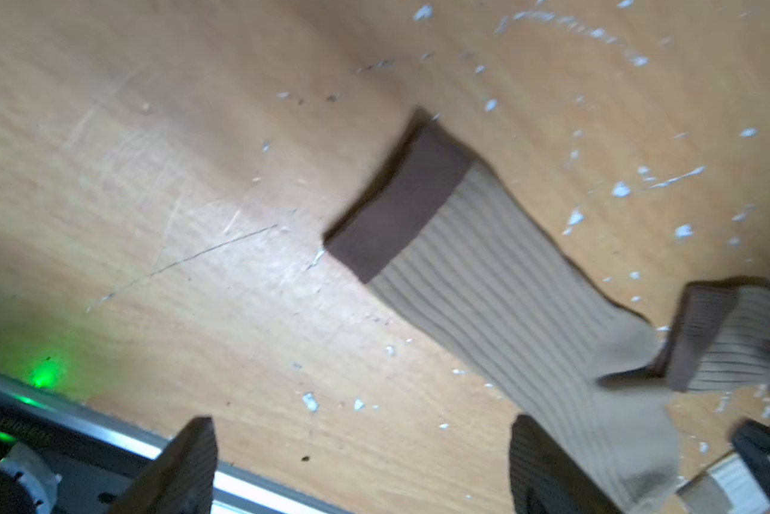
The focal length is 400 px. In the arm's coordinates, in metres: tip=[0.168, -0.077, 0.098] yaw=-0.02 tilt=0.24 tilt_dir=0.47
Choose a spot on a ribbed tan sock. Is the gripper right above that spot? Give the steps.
Ribbed tan sock: at (440, 243)
Where the gripper would land: (303, 250)
Gap right in the picture ≈ 0.064 m
Gap up in the picture ≈ -0.002 m
Picture right, in the arm's axes = (cos(yaw), sin(yaw)) = (cos(-0.02), sin(-0.02)) = (1.000, -0.020)
Picture up, in the arm's axes = (-sin(yaw), cos(yaw)) = (0.020, 1.000)
Move = gap right × picture right + gap up × picture up = 0.064 × (1.000, -0.020) + (-0.002) × (0.020, 1.000) = (0.064, -0.003) m
Goal = tip + move = (0.168, -0.077) + (0.064, -0.003) = (0.232, -0.080) m
Length of the move = √(0.064² + (-0.003)²) = 0.064 m
Lined up (within 0.02 m)? 0.064 ≥ 0.02, so no
